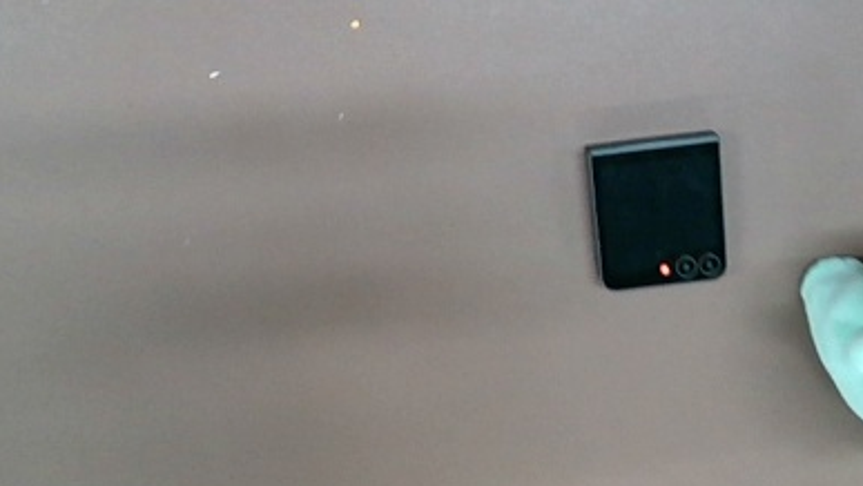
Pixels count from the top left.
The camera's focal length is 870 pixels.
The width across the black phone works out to 2.7 inches.
